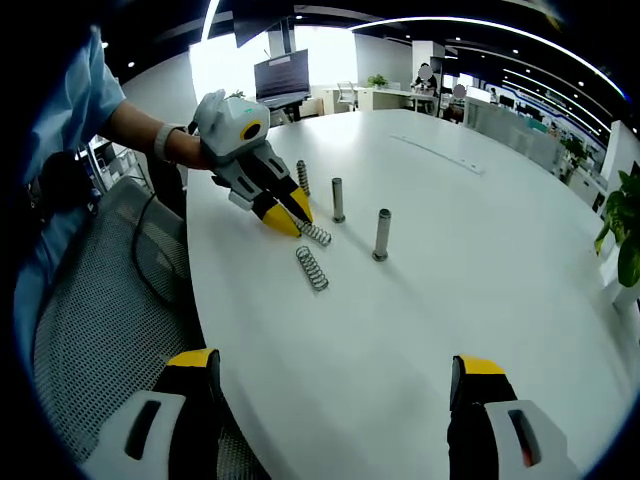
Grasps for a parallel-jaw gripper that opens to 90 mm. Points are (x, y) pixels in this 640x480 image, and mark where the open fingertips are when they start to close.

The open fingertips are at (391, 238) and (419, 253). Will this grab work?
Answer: No

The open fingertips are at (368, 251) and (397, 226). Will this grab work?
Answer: Yes

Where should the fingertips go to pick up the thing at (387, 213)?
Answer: [[369, 230], [395, 244]]

